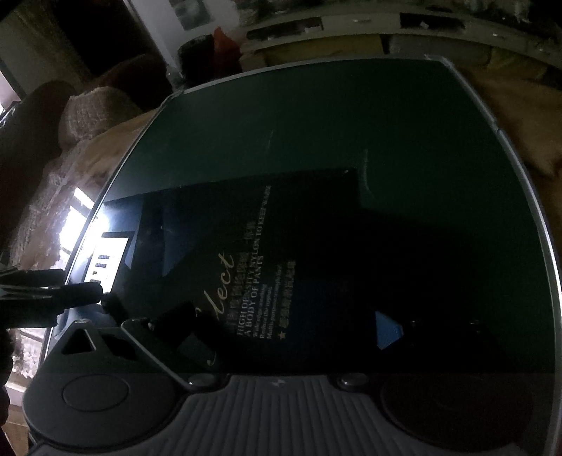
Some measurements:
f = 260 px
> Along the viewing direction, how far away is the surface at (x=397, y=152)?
approximately 22.4 cm
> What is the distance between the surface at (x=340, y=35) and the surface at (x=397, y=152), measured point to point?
approximately 142.6 cm
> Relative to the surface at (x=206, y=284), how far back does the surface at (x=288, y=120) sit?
approximately 15.2 cm
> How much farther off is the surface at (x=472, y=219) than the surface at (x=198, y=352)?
approximately 4.5 cm
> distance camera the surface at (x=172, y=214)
approximately 17.9 cm
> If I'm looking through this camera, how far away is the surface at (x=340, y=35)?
approximately 112.1 cm
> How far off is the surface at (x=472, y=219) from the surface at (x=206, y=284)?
approximately 20.4 cm
